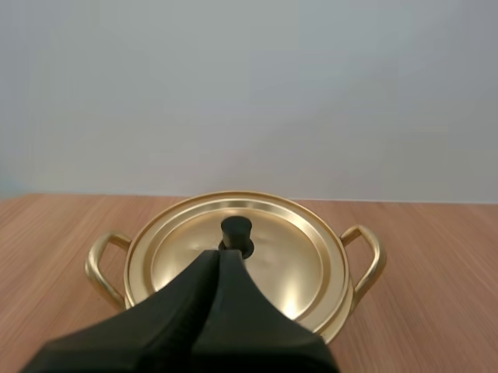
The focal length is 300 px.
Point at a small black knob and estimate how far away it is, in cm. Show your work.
Pixel: (237, 231)
Endpoints: (222, 238), (249, 236)
Size in pixels = √((249 - 222)² + (238 - 236)²) = 27 px
Real size ≈ 1.9 cm
Depth = focal length · real size / size in pixels = 300 · 1.9 / 27 = 21.1 cm
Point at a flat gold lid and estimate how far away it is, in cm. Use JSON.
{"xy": [296, 268], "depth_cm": 21.8}
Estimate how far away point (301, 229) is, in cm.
26.7
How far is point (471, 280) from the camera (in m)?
0.31
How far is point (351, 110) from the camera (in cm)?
38.0
